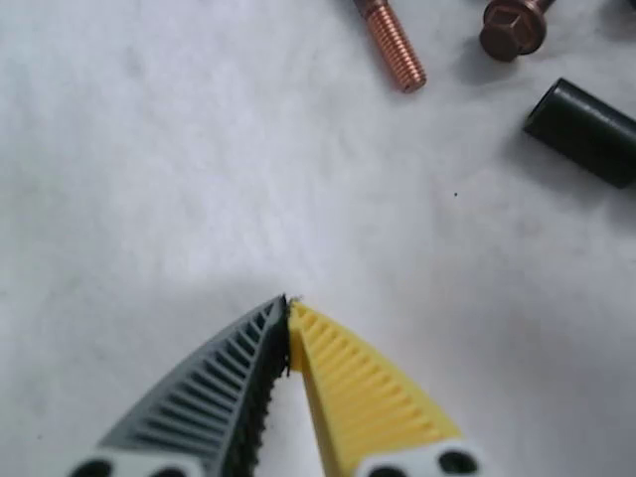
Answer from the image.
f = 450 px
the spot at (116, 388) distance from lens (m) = 0.146
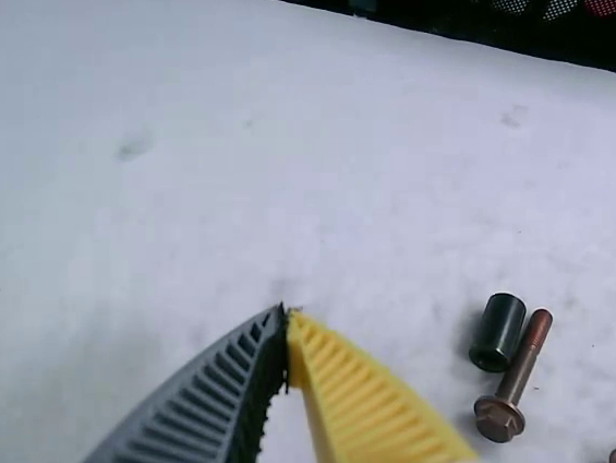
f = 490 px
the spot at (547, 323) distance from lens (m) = 0.229
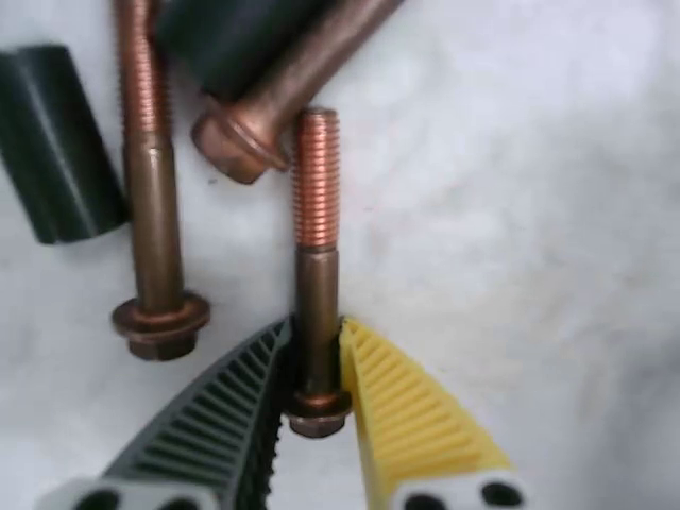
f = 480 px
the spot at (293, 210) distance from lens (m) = 0.104
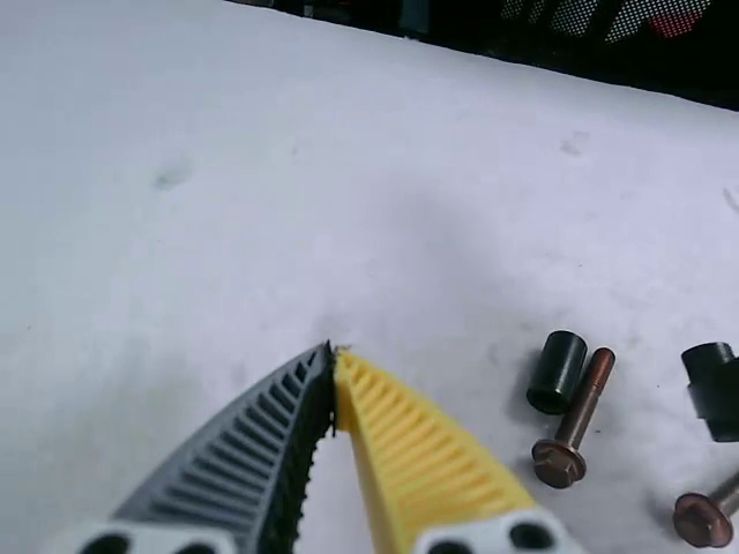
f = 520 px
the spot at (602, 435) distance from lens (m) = 0.218
